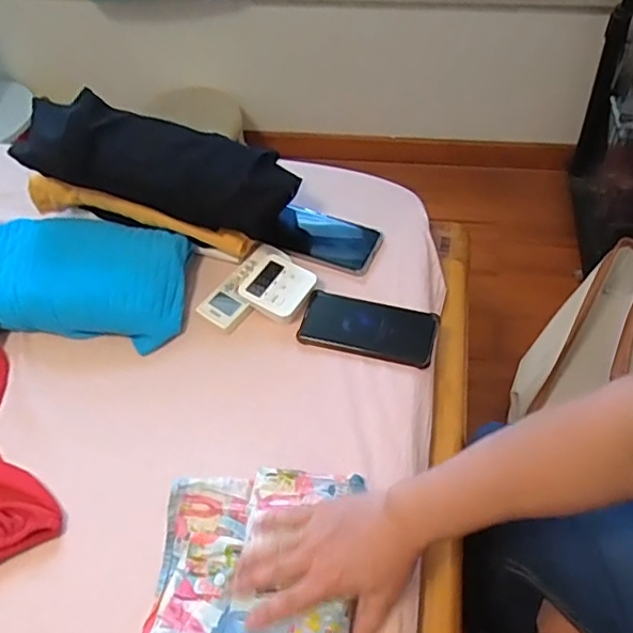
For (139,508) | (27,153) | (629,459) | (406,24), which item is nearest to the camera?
(629,459)

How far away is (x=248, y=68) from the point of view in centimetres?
160.8

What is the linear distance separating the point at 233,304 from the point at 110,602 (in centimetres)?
34.8

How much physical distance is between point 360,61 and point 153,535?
127.3 centimetres

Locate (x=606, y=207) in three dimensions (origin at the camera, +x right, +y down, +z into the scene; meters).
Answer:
(0.626, -0.234, 1.263)

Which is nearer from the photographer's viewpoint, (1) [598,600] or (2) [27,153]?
(1) [598,600]

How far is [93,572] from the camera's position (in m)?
0.623

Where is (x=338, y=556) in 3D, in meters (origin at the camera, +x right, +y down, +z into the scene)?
(0.021, 0.212, 0.534)

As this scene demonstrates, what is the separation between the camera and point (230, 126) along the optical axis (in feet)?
5.362

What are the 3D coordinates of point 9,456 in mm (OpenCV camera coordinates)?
(-339, 156, 709)

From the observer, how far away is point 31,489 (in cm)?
67.6

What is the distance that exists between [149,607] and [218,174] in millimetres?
487

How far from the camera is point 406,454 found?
652 millimetres

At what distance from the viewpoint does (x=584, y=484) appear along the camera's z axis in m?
0.419

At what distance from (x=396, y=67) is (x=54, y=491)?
1285mm

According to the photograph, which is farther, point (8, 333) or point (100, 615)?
point (8, 333)

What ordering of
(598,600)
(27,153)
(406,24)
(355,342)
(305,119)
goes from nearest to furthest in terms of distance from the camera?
(598,600) < (355,342) < (27,153) < (406,24) < (305,119)

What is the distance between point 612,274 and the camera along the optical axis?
1.195m

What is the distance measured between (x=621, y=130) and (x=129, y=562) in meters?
1.180

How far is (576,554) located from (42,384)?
63.7 centimetres

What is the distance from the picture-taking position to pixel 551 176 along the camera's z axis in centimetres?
156.4

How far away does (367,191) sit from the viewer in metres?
0.873

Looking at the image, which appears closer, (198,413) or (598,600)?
(598,600)
